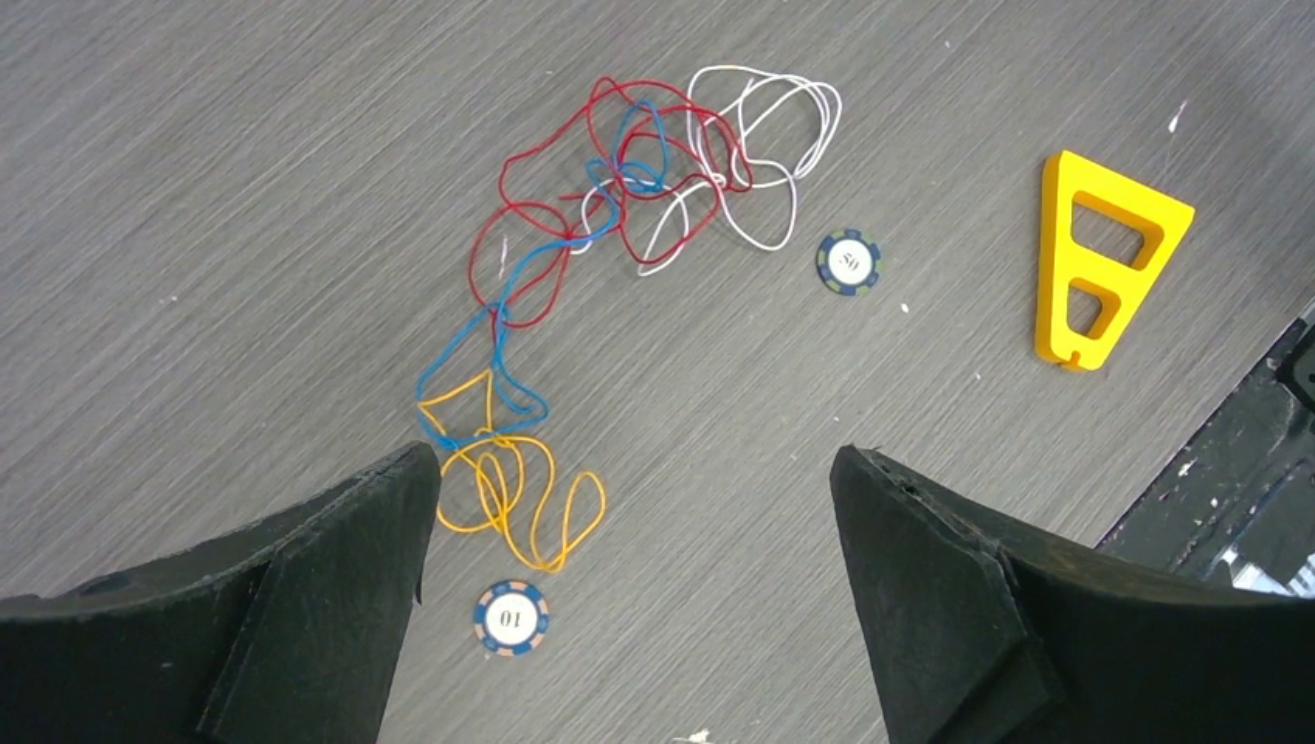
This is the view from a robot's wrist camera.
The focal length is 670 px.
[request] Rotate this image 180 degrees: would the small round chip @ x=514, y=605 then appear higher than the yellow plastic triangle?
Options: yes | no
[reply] yes
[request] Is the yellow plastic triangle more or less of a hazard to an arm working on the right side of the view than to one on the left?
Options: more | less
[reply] more
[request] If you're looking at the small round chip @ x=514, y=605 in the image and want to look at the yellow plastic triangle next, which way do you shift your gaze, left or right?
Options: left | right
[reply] right
